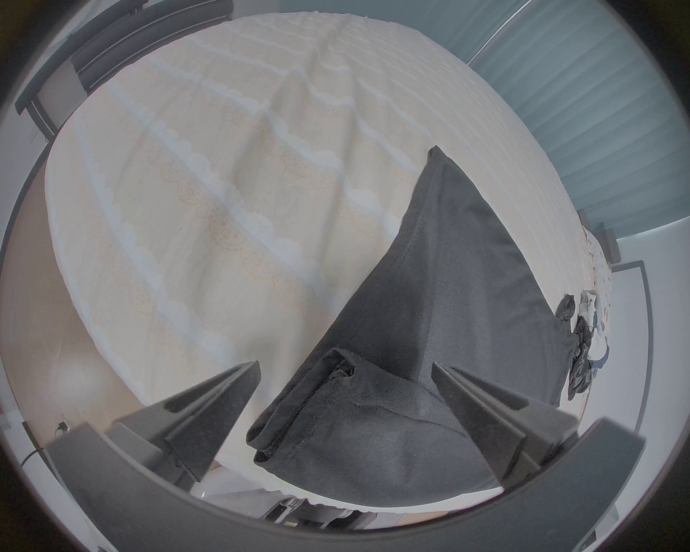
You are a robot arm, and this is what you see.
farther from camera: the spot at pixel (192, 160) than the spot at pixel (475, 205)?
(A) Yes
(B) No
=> B
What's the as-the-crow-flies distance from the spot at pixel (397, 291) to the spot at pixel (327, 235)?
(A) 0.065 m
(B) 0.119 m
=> A
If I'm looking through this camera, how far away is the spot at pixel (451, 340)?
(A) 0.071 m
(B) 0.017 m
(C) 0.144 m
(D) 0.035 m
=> C
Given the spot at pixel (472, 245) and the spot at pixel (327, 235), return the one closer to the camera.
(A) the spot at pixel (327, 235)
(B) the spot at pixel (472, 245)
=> A
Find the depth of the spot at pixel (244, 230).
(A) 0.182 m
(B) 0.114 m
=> B
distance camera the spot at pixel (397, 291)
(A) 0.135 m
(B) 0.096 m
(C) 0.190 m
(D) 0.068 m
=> A
